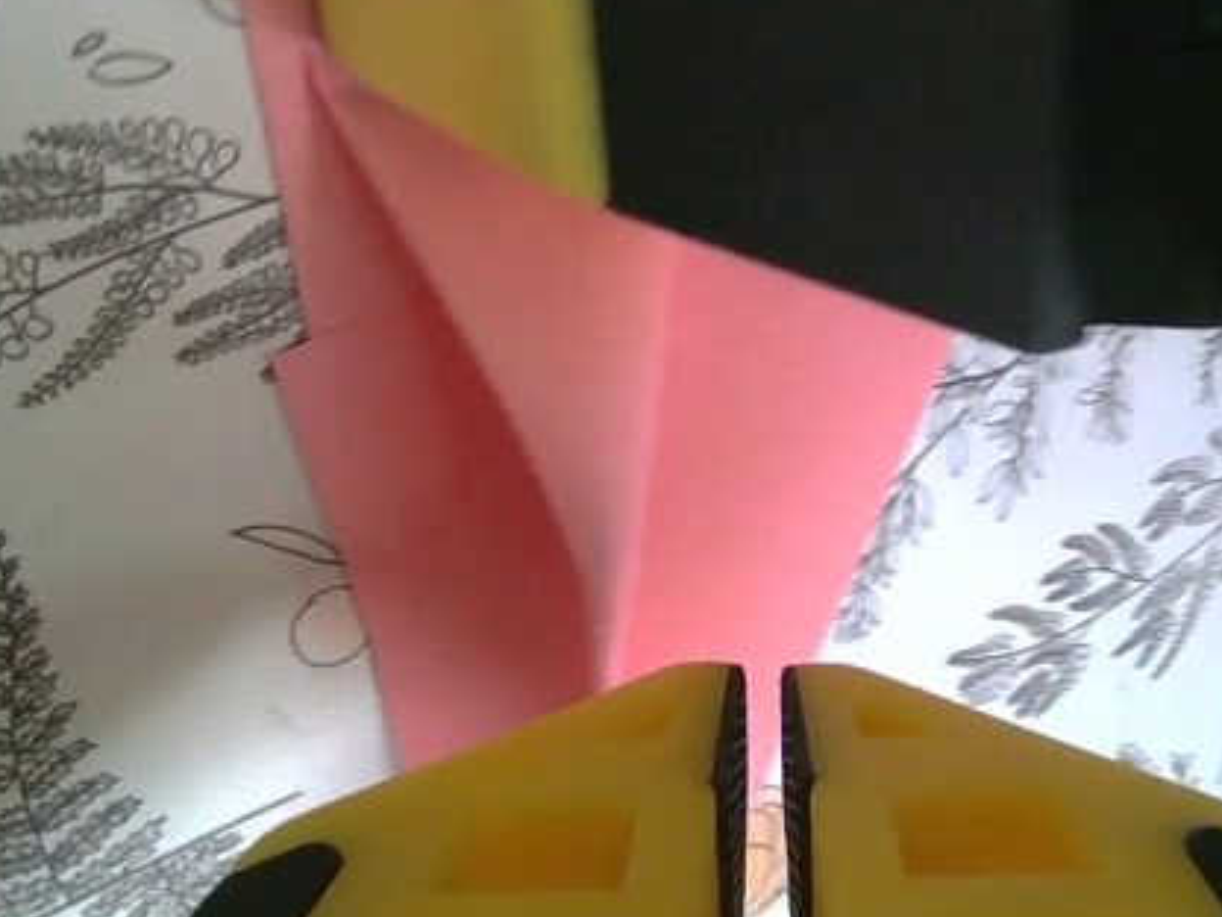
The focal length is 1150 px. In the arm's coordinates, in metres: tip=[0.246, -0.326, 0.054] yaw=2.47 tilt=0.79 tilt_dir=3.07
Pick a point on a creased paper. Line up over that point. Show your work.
Creased paper: pixel (680, 439)
Where the gripper would land: (543, 606)
Gap right in the image ≈ 0.019 m
Gap up in the image ≈ 0.015 m
Image right, in the arm's axes = (cos(yaw), sin(yaw)) = (cos(2.47), sin(2.47)) = (-0.783, 0.622)
Image up, in the arm's axes = (-sin(yaw), cos(yaw)) = (-0.622, -0.783)
Move = gap right × image right + gap up × image up = 0.019 × (-0.783, 0.622) + 0.015 × (-0.622, -0.783) = (-0.024, 0.000) m
New position = tip + move = (0.246, -0.326) + (-0.024, 0.000) = (0.222, -0.326) m
Distance to move = √((-0.024)² + 0.000²) = 0.024 m
Already lined up (within 0.02 m)? 0.024 ≥ 0.02, so no
